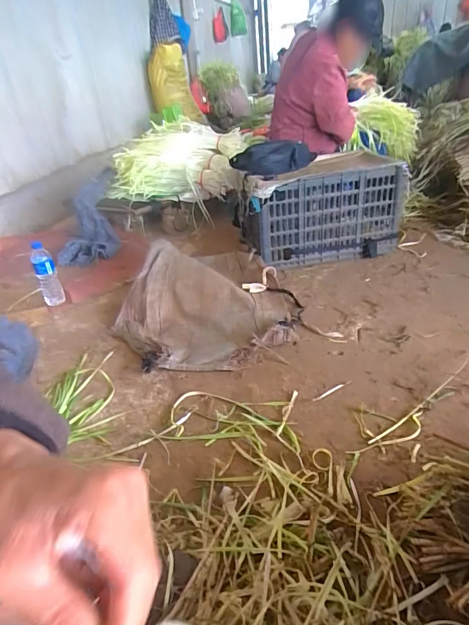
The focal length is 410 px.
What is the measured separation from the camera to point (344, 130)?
6.357ft

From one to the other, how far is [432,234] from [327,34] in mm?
945

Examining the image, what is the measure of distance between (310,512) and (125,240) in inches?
60.56

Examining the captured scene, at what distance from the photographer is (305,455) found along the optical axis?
732mm

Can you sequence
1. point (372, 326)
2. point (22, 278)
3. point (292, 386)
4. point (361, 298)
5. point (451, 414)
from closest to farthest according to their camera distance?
1. point (451, 414)
2. point (292, 386)
3. point (372, 326)
4. point (361, 298)
5. point (22, 278)

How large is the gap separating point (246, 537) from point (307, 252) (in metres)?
1.033

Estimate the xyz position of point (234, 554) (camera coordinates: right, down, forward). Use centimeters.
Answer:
(0.0, 34.3, 55.5)

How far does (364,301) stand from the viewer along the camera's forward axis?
3.908ft

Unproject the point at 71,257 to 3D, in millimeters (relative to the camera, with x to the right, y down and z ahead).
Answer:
(-686, -228, 1713)

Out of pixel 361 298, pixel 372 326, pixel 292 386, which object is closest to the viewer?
pixel 292 386

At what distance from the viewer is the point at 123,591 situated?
6.34 inches

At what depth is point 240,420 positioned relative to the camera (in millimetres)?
823

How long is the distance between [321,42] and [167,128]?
28.81 inches

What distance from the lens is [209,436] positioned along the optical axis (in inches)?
31.31

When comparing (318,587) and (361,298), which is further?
(361,298)

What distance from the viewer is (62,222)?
205.0 centimetres

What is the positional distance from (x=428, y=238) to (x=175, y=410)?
1.250 m

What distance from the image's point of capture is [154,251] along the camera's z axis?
139.7 cm

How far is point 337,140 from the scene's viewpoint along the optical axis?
6.002 ft

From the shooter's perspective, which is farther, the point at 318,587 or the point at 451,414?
the point at 451,414

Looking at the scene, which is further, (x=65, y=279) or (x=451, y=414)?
(x=65, y=279)

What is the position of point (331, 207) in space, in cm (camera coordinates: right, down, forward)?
(32.4, -34.9, 139.5)

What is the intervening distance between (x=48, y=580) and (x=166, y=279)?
1.172 meters
